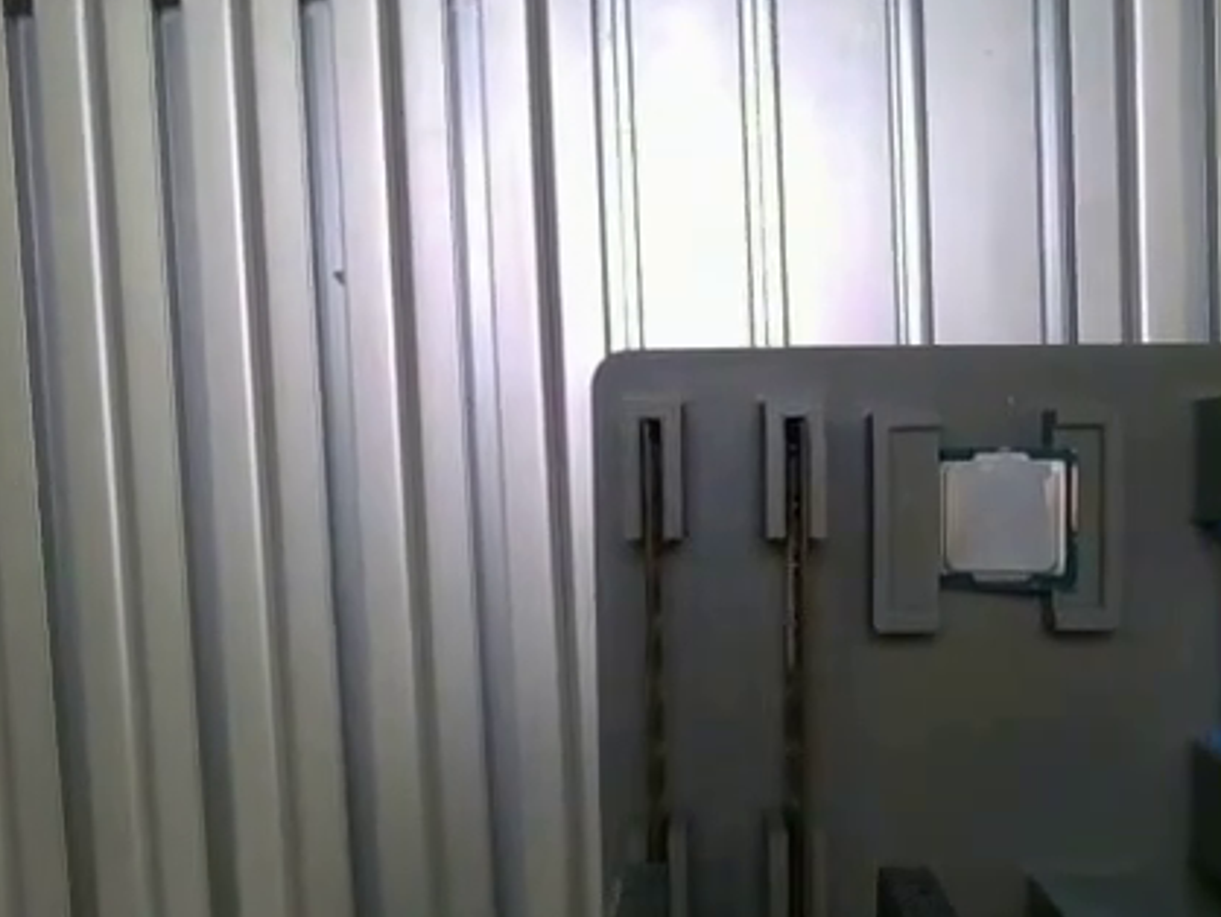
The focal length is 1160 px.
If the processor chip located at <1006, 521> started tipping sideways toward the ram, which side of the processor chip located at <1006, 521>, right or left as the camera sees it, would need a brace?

left

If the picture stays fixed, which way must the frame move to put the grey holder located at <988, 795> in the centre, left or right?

right

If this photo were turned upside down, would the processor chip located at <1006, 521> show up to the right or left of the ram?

left

